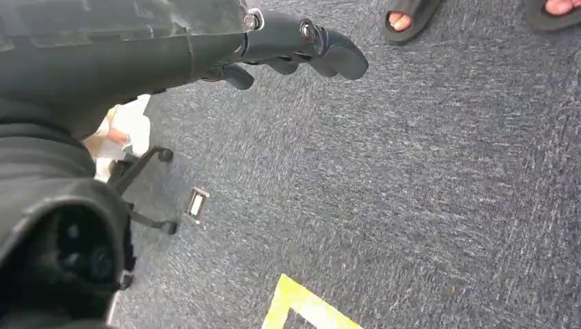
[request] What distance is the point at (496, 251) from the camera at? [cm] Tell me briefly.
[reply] Approximately 44.7cm.
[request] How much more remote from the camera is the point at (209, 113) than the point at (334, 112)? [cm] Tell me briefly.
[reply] Around 36.4cm, I think.
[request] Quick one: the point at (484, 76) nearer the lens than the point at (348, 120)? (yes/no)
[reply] Yes.
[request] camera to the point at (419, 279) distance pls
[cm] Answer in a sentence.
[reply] The camera is 50.4cm from the point at (419, 279).
